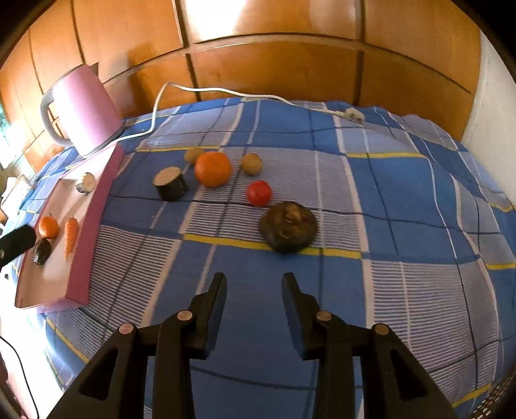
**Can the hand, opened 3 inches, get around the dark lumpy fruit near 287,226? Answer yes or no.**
yes

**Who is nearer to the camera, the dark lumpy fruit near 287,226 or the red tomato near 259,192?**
dark lumpy fruit

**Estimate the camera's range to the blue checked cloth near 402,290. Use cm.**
12.5

